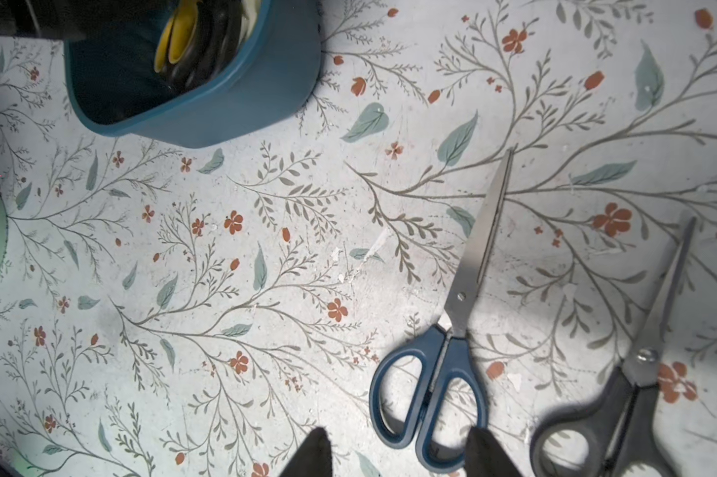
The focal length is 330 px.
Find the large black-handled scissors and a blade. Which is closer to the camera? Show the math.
Large black-handled scissors: at (629, 394), depth: about 15.6 cm
Blade: at (468, 275), depth: about 18.4 cm
Comparison: 15.6 < 18.4
Closer: large black-handled scissors
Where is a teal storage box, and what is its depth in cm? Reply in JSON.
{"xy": [123, 100], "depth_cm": 23.9}
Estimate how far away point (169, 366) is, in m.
0.261
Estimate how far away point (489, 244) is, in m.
0.183
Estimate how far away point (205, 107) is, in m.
0.186
